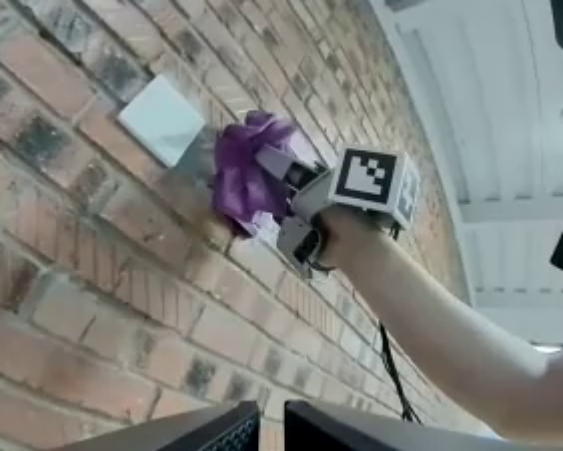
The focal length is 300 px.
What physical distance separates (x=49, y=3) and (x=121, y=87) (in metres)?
0.133

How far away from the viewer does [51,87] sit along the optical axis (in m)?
0.251

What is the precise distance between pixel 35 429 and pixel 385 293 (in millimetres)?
381

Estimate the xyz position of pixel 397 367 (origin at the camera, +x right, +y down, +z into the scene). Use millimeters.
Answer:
(390, 467, 916)

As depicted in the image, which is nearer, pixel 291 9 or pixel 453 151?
pixel 291 9

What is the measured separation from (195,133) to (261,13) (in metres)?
0.323

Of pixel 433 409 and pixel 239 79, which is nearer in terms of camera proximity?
pixel 239 79

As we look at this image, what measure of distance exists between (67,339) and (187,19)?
1.476 feet

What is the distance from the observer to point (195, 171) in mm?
387

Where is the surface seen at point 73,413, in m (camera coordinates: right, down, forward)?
(-0.215, 0.196, 0.240)

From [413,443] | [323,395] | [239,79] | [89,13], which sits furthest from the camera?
[323,395]

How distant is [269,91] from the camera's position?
1.689ft

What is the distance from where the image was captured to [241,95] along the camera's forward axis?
0.462m

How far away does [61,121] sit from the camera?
26.0 centimetres

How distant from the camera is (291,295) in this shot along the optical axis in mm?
521

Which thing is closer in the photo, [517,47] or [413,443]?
[413,443]

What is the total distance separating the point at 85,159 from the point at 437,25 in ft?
5.378

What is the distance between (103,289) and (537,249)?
276.8 centimetres

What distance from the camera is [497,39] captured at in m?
1.169

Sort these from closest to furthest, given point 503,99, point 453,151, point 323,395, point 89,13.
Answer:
point 89,13
point 323,395
point 503,99
point 453,151

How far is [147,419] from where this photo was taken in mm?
300

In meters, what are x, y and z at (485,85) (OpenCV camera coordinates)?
(1.080, -0.742, 1.372)

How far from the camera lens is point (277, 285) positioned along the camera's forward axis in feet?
1.626
